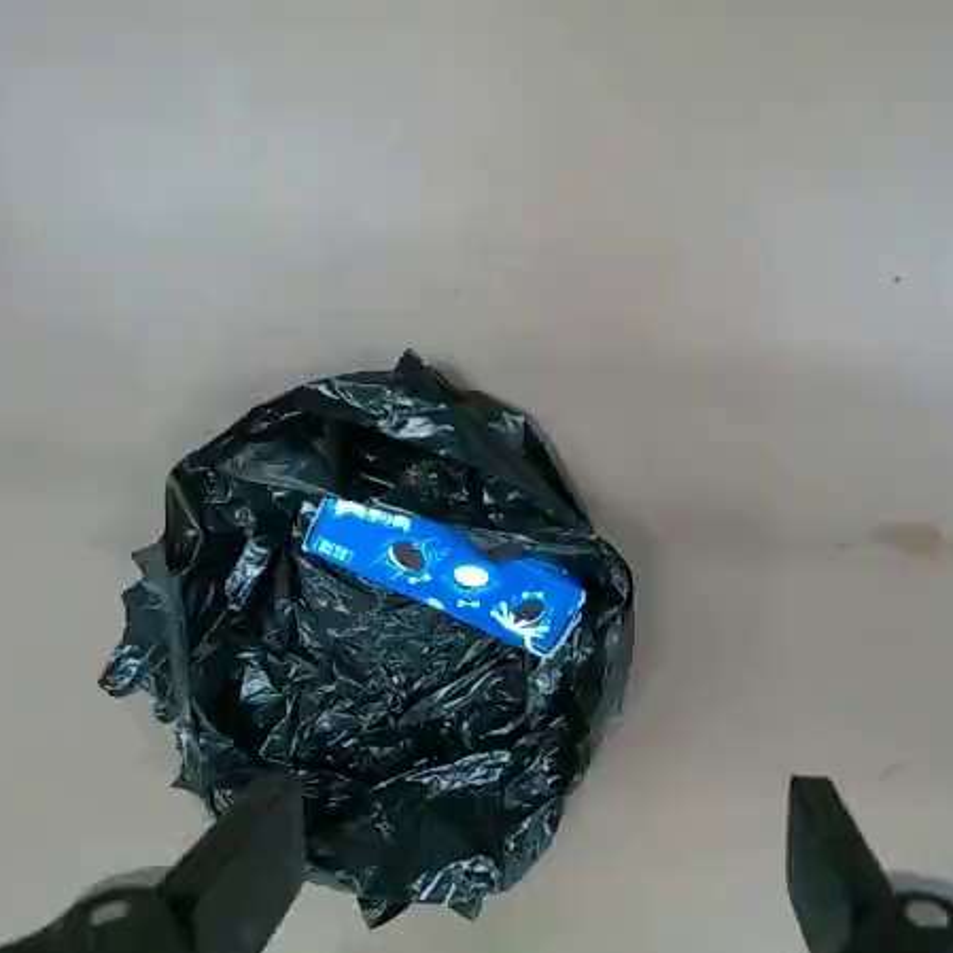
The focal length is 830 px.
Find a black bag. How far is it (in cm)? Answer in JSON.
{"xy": [436, 741], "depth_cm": 61.4}
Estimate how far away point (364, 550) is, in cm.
51.0
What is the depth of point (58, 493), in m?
0.537
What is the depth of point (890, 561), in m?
0.627
